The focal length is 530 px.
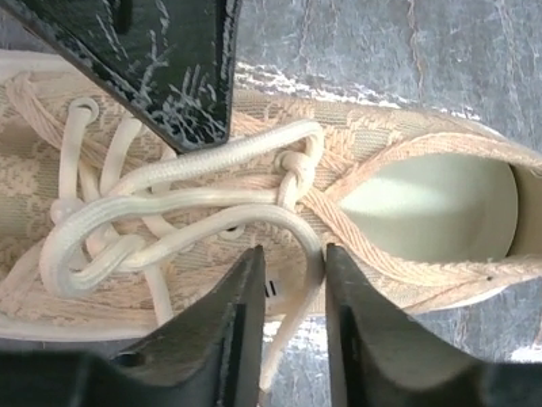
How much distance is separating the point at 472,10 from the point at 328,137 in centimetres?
12.9

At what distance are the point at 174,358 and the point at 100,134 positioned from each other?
0.101 metres

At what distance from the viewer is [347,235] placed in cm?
15.4

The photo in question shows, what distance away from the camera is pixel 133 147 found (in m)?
0.159

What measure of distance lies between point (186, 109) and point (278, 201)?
0.151 ft

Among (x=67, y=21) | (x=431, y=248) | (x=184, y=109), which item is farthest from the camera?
(x=431, y=248)

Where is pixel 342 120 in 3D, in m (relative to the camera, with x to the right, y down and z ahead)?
(0.021, -0.025, 0.157)

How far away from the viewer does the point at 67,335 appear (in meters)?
0.171

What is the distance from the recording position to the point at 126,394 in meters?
0.044

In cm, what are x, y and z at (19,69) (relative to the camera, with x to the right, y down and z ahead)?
(-7.6, -4.1, 16.4)

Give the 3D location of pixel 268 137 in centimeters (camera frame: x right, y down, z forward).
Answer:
(0.0, -1.7, 13.5)

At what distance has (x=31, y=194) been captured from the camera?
17.6 cm

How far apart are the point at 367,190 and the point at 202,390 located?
13.2 cm

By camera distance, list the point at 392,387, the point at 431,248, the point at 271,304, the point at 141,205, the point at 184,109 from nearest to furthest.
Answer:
1. the point at 392,387
2. the point at 184,109
3. the point at 141,205
4. the point at 271,304
5. the point at 431,248

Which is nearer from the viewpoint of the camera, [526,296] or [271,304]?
[271,304]

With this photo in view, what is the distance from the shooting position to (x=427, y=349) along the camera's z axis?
0.262ft

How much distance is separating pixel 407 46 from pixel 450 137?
88 millimetres

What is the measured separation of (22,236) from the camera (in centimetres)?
17.6

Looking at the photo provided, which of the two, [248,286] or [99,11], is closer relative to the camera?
[99,11]

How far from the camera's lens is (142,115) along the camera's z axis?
10.7 cm

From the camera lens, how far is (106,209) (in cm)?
12.7

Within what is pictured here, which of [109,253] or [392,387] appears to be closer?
[392,387]

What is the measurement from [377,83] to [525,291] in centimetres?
12.1
